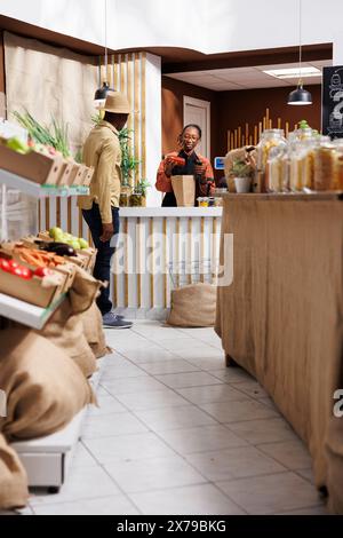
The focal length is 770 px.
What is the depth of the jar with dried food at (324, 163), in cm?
302.9
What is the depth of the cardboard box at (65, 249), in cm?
451.6
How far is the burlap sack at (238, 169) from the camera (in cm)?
463.7
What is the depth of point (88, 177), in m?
4.39
